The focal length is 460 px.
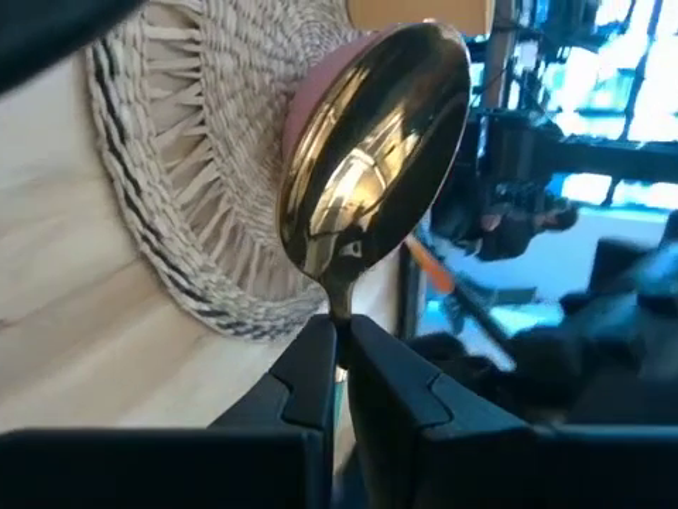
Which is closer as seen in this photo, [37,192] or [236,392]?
[37,192]

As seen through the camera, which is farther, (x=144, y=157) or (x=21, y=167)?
(x=144, y=157)

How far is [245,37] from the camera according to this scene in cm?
25.7

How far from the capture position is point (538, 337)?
0.205 metres

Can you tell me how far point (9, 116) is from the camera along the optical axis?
148 mm

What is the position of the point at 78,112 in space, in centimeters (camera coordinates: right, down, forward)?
(-10.3, -5.6, 17.2)

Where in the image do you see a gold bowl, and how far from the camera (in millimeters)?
[375, 157], 110 millimeters

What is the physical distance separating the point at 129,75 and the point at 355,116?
0.131 meters

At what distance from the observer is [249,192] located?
0.933 feet

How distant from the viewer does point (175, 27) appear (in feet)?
0.684

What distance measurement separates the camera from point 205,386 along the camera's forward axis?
11.07 inches

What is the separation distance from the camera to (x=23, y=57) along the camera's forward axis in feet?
0.487

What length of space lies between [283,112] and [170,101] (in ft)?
0.344

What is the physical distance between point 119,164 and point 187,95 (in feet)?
0.182

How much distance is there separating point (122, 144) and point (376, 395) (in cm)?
16.6

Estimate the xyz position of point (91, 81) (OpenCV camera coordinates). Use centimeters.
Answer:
(-9.7, -6.8, 17.1)

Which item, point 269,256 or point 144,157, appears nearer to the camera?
point 144,157

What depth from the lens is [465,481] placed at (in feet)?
0.154
